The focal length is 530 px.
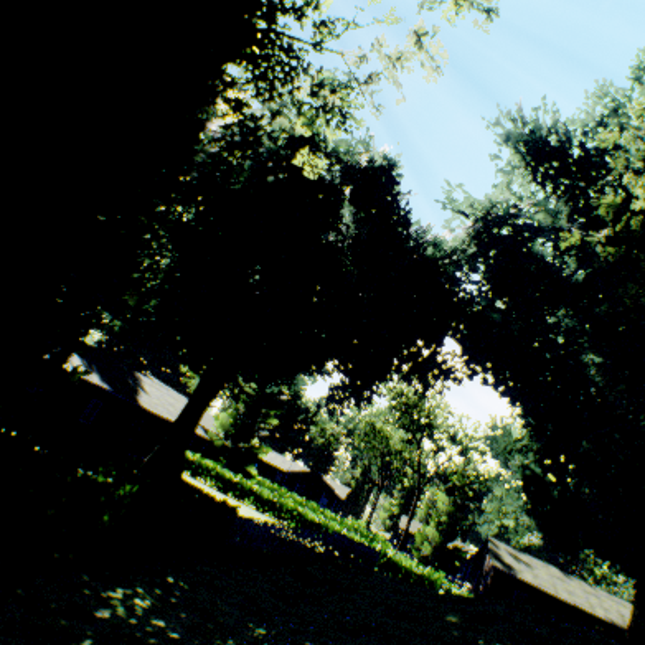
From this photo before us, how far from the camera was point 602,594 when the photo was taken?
1835 inches

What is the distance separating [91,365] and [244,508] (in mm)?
16941

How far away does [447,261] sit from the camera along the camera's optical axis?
36.4 metres

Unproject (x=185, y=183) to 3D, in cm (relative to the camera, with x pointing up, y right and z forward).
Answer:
(465, -442, 1772)

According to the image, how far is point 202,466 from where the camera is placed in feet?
168

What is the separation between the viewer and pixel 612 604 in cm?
4515

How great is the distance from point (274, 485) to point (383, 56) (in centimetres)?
6906

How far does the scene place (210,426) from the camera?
223 feet

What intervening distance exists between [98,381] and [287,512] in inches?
864

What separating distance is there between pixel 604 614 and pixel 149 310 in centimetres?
4249

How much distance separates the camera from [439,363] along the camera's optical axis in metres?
33.1

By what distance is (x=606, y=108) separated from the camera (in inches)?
1157

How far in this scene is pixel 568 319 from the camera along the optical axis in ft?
100

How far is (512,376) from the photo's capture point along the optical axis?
2600 centimetres

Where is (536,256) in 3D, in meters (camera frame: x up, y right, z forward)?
(3.91, 12.53, 29.29)

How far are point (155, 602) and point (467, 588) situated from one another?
168ft

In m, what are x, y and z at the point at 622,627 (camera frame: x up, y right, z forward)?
(-24.01, 23.94, 41.19)
